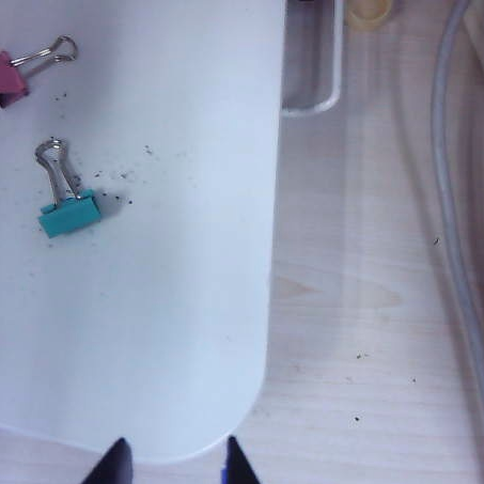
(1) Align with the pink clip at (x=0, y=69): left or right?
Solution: left
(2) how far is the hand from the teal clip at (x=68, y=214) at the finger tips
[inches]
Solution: 5.9
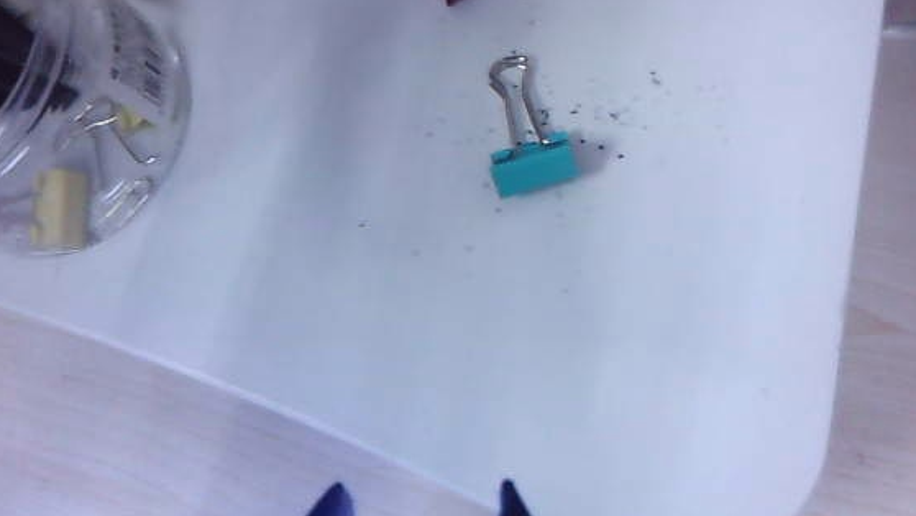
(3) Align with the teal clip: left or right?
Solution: right
